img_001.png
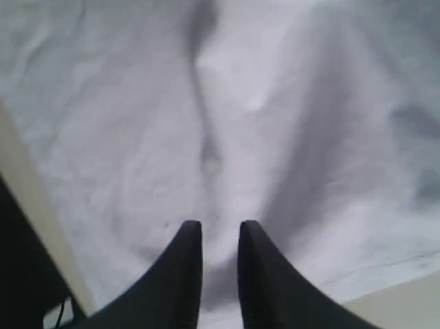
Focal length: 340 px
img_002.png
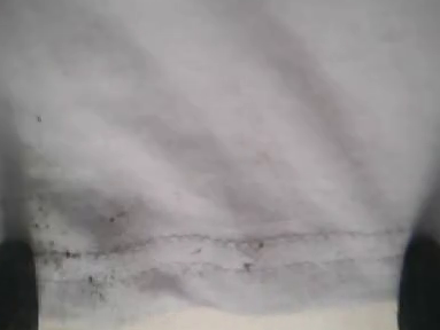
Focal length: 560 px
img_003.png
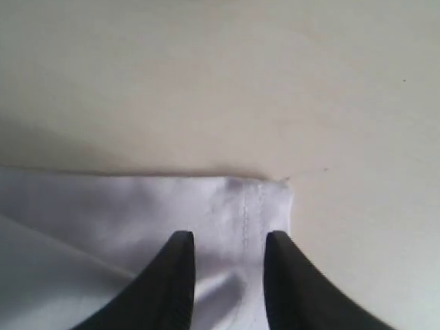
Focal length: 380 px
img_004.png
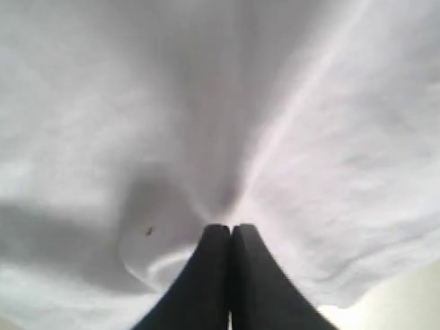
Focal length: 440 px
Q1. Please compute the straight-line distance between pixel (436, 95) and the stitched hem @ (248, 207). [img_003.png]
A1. about 107 mm

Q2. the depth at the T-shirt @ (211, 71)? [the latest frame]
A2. about 115 mm

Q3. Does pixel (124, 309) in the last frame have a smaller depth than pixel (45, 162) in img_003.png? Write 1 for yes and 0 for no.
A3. 0

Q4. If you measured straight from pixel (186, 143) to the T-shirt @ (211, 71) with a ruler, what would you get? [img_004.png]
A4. about 25 mm

